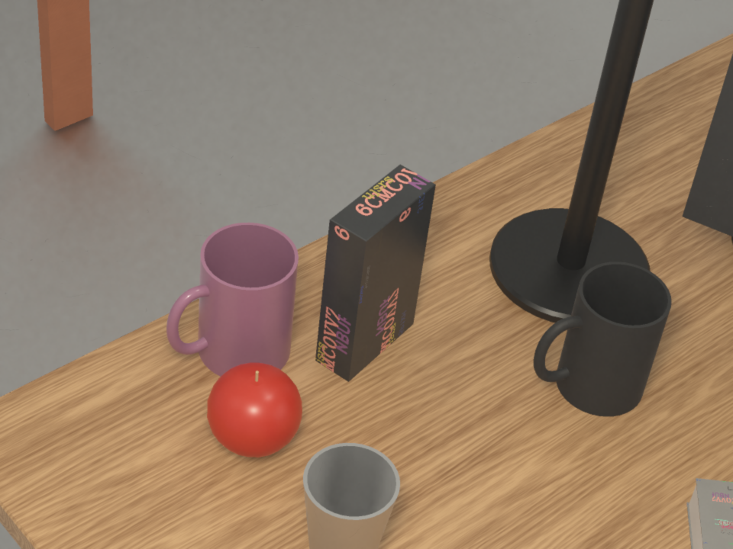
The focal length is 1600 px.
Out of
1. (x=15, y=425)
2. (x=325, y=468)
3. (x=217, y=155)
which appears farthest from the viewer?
(x=217, y=155)

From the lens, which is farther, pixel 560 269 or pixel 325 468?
pixel 560 269

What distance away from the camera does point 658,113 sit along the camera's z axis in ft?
5.605

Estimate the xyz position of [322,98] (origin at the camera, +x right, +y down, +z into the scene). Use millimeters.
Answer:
(-83, -331, 3014)

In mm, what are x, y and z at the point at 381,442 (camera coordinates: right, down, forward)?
(13, 142, 1348)

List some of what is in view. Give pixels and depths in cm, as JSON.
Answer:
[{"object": "box", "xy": [373, 271], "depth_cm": 131.6}, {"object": "cup", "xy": [349, 493], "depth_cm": 125.7}]

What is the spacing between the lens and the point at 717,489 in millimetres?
1302

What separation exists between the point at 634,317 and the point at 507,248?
0.536ft

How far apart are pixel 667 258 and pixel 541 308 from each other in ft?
0.530

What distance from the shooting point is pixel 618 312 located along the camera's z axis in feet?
4.614

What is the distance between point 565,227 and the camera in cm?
147.8

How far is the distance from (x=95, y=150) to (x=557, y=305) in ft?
5.090

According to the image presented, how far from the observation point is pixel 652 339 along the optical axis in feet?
4.381

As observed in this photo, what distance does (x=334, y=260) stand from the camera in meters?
1.314

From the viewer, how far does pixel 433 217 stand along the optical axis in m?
1.556

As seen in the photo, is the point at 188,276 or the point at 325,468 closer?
the point at 325,468

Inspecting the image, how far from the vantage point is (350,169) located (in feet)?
9.432

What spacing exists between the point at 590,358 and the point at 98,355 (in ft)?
1.389
